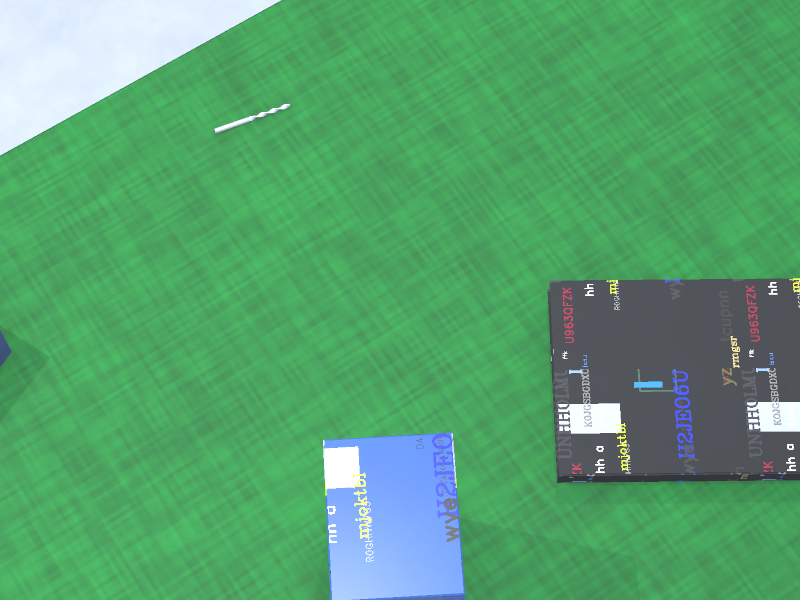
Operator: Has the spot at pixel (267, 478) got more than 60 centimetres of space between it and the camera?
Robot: yes
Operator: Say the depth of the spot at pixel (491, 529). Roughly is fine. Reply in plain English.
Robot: About 106 centimetres from the camera.
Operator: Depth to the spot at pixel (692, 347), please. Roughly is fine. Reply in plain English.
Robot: Around 110 centimetres.
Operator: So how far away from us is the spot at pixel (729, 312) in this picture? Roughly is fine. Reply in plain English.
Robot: Its depth is about 110 centimetres.
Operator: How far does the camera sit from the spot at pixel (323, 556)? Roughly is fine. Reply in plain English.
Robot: 106 centimetres from the camera.
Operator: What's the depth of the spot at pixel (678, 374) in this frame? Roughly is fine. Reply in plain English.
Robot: I'd estimate 109 centimetres.
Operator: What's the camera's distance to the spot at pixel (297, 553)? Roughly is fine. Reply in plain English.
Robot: Around 106 centimetres.
